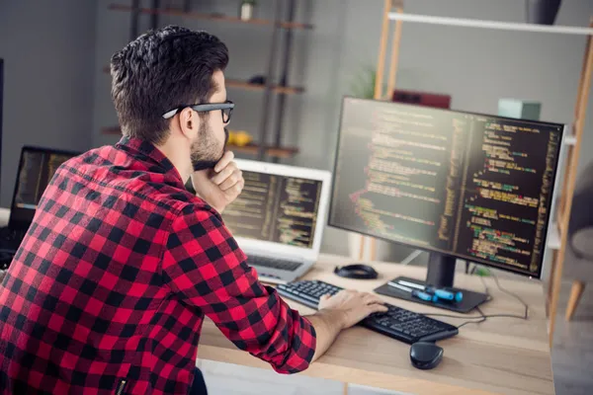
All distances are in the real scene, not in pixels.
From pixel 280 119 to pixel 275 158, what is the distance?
0.29m

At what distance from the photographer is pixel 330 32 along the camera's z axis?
483 centimetres

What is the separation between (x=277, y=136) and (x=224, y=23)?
90 cm

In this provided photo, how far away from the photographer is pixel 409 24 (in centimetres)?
470

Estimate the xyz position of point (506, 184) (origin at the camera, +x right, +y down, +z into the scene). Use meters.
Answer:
(0.50, -0.03, 1.67)

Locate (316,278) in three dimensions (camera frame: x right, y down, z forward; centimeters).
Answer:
(5, 22, 187)

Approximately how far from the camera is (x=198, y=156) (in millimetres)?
1372

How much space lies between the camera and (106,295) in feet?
3.71

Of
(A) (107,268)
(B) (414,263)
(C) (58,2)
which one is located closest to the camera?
(A) (107,268)

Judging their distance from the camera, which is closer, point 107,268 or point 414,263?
point 107,268

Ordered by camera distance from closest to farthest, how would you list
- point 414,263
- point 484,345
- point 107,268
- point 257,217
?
1. point 107,268
2. point 484,345
3. point 257,217
4. point 414,263

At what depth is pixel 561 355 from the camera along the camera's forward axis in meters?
3.32

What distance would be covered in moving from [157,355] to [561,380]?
2339 millimetres

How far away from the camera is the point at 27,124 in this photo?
4.46m

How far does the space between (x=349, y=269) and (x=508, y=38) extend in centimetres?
315

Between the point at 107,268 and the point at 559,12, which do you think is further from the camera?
the point at 559,12

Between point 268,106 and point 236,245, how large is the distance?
371cm

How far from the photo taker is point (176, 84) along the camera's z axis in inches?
49.9

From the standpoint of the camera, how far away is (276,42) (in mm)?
4582

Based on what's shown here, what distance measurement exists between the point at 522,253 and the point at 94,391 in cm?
103

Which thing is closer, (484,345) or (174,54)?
(174,54)

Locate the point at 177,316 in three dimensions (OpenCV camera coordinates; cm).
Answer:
(-21, 21, 122)

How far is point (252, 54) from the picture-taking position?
4.96 m
